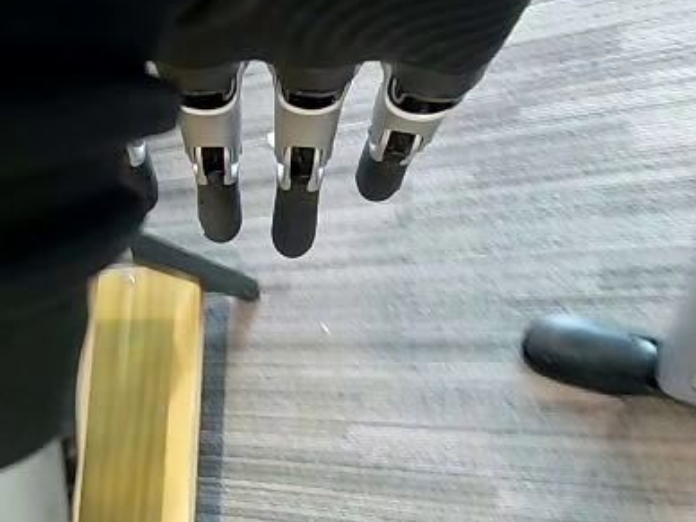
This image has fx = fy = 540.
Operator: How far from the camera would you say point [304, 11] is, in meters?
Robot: 0.067 meters
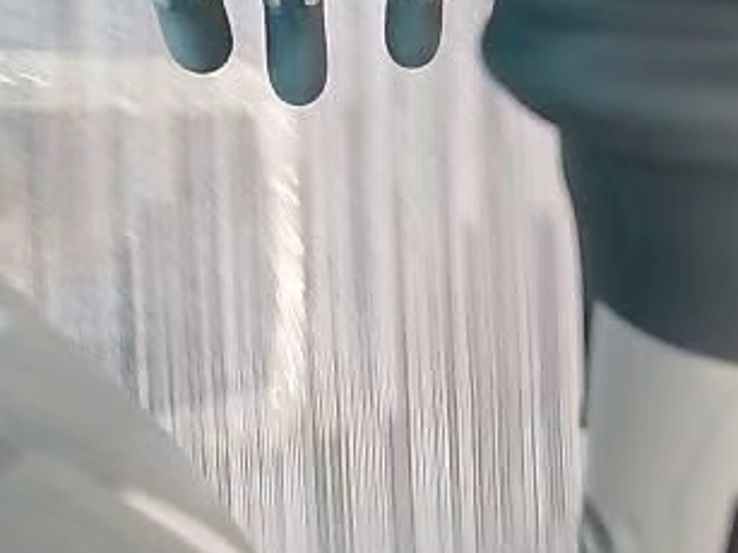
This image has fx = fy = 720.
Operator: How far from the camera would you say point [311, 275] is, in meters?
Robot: 0.603 meters
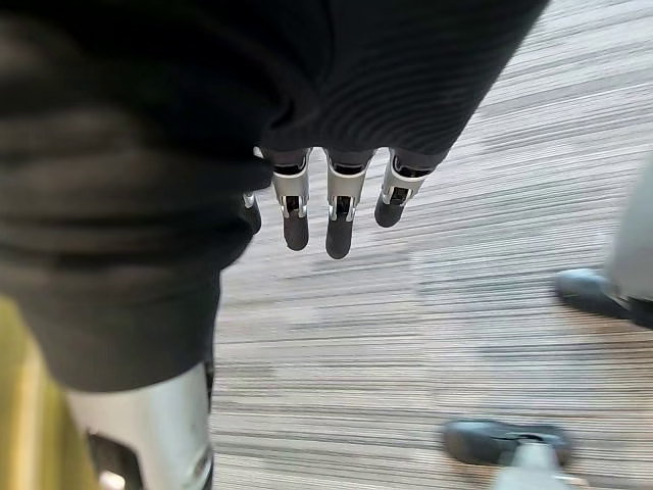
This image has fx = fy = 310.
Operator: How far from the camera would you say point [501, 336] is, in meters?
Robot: 0.507 meters
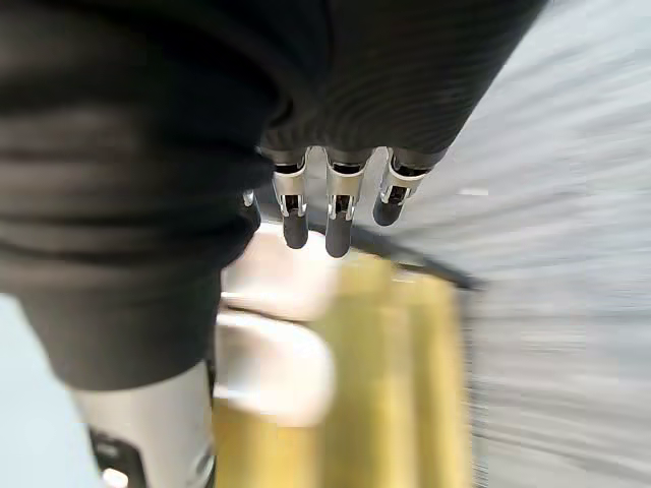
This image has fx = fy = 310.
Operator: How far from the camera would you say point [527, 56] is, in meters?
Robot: 0.610 meters
